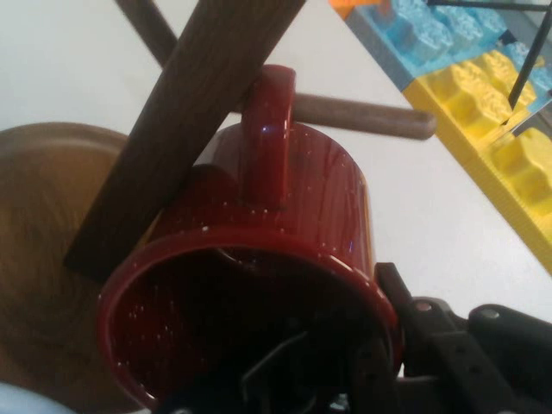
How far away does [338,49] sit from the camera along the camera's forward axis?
0.523 metres

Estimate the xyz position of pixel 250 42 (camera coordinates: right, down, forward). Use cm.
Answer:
(-0.7, -4.6, 14.5)

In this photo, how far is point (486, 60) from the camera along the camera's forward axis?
93.6cm

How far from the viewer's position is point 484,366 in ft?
0.338

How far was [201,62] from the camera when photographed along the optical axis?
0.499ft

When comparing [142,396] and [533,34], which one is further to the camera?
[533,34]

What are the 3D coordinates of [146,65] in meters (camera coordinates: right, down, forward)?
(-0.089, -0.097, 0.359)

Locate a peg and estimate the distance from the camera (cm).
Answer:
[362,117], 16.4 cm

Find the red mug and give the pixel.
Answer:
(259, 277)

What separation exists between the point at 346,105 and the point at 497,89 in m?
0.840

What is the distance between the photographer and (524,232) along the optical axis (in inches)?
29.84

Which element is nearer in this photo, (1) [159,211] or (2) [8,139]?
(1) [159,211]

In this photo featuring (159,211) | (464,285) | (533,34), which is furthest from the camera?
(533,34)

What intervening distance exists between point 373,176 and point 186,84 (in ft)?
0.989

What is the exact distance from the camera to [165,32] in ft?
0.524

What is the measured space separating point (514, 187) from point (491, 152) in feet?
0.221

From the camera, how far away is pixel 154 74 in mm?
359

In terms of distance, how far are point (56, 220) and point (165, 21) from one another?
0.138 metres

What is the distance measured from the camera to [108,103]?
1.060 ft
